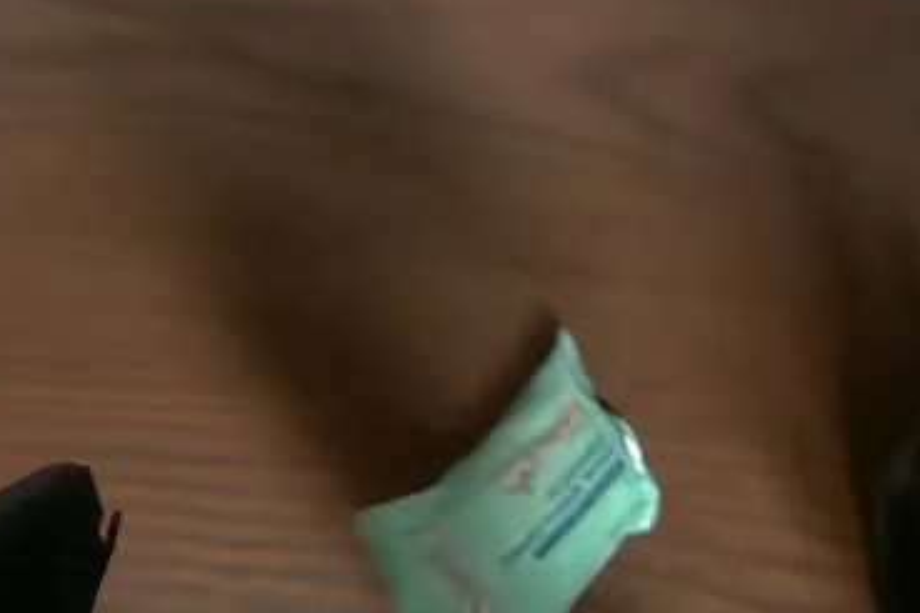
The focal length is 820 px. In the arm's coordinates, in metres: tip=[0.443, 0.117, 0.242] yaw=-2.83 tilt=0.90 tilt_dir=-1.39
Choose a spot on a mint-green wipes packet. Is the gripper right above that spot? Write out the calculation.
Mint-green wipes packet: pixel (493, 546)
Going straight down, the gripper lands at: (393, 573)
Gap right in the picture ~ 0.034 m
Gap up in the picture ~ 0.009 m
Picture right, in the arm's axes = (cos(yaw), sin(yaw)) = (cos(-2.83), sin(-2.83)) = (-0.952, -0.307)
Picture up, in the arm's axes = (-sin(yaw), cos(yaw)) = (0.307, -0.952)
Move = gap right * picture right + gap up * picture up = 0.034 * (-0.952, -0.307) + 0.009 * (0.307, -0.952) = (-0.030, -0.019) m
Target = tip + move = (0.443, 0.117) + (-0.030, -0.019) = (0.413, 0.098) m
Length of the move = sqrt((-0.030)**2 + (-0.019)**2) = 0.036 m
Lined up (within 0.02 m)? 0.036 >= 0.02, so no
